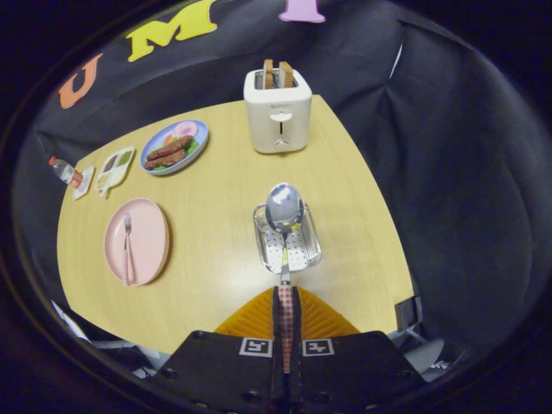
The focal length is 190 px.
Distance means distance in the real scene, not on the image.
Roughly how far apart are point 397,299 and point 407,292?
2.9 centimetres

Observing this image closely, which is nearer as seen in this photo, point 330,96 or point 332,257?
point 332,257

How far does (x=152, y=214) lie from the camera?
0.343 m

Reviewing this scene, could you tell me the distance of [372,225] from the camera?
32.9 cm

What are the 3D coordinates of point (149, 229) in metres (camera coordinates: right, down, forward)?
(-0.279, 0.054, 0.331)

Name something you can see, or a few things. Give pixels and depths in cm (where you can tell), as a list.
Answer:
- small divided tray (114, 168)
- wire cutlery holder (309, 241)
- white toaster (278, 112): 28.4 cm
- pink plate (149, 238): 32.2 cm
- bottle (65, 171)
- fork (126, 248)

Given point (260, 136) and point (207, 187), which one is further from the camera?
point (207, 187)

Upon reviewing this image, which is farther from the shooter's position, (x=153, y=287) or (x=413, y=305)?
(x=153, y=287)

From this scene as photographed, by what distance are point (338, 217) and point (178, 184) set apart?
36.3 cm

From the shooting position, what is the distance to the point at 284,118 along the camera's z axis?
28.9cm

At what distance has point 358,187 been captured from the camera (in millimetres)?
368

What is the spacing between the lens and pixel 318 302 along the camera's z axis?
0.354 ft

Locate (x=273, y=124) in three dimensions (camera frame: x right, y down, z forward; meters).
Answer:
(-0.008, -0.175, 0.312)

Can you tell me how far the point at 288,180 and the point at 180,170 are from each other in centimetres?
27.0

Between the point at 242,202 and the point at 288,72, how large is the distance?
1.051 ft

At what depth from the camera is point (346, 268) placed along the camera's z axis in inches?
11.59

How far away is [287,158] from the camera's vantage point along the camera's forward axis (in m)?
0.412

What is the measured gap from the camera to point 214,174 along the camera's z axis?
0.399 m
